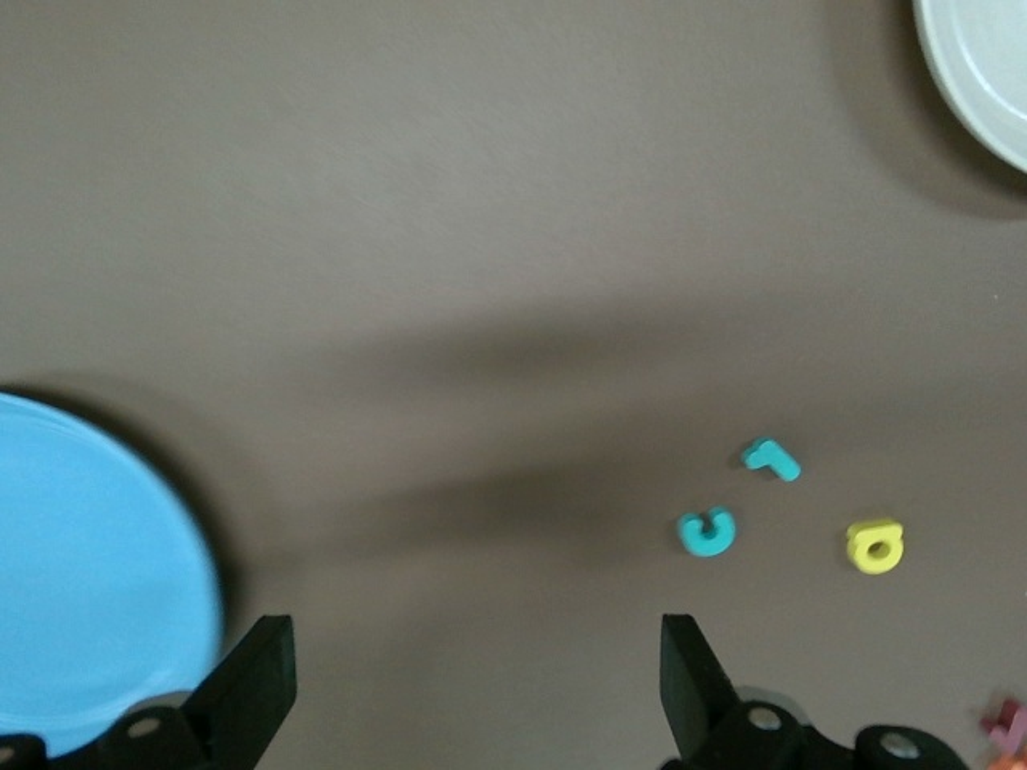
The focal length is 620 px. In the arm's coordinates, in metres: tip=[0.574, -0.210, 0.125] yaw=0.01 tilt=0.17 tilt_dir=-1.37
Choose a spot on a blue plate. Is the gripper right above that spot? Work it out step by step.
Blue plate: pixel (108, 576)
Spot straight below the gripper: (487, 452)
Offset right in the picture ≈ -0.181 m
Offset up in the picture ≈ -0.053 m
Picture right, in the arm's axes = (cos(yaw), sin(yaw)) = (cos(0.01), sin(0.01)) = (1.000, 0.010)
Picture up, in the arm's axes = (-sin(yaw), cos(yaw)) = (-0.010, 1.000)
Move = offset right × picture right + offset up × picture up = -0.181 × (1.000, 0.010) + (-0.053) × (-0.010, 1.000) = (-0.180, -0.055) m
Goal = tip + move = (0.574, -0.210) + (-0.180, -0.055) = (0.394, -0.265) m
Distance to move = √((-0.180)² + (-0.055)²) = 0.188 m
Lined up (within 0.02 m)? 0.188 ≥ 0.02, so no
